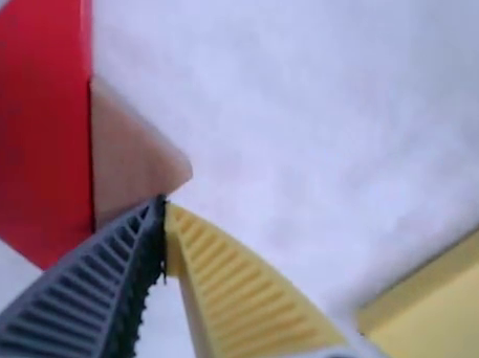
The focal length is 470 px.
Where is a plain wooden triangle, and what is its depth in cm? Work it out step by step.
Position in the image: (131, 155)
Edges: (92, 152), (179, 150)
Apparent size = sqrt((179 - 92)**2 + (152 - 150)**2) = 87 px
Physical size ~ 2.0 cm
Depth = focal length * physical size / apparent size = 470 * 2.0 / 87 = 10.8 cm
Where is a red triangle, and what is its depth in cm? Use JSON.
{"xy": [4, 121], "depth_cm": 10.6}
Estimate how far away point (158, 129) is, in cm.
11.3
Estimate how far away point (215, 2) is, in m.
0.099
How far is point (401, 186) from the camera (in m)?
0.120
